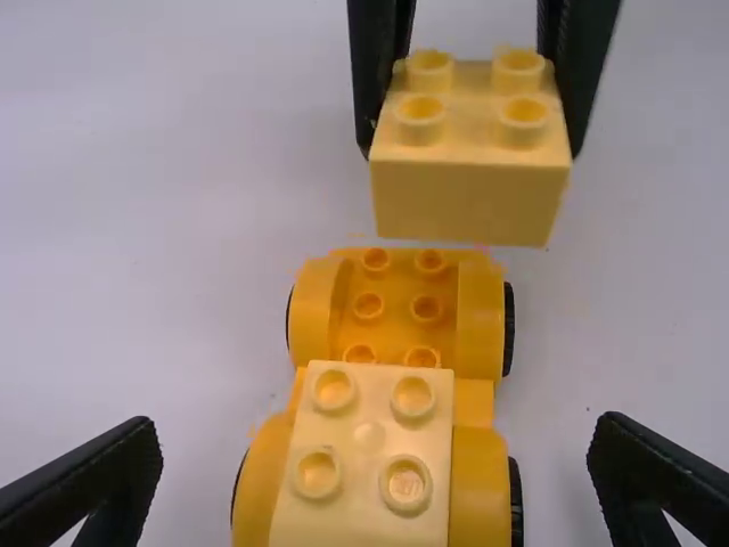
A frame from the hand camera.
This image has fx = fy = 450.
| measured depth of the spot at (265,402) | 137 mm |
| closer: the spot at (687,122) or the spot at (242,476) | The spot at (242,476) |
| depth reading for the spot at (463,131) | 75 mm |
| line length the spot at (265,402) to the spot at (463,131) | 101 mm |
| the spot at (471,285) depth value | 114 mm |
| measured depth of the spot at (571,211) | 164 mm |
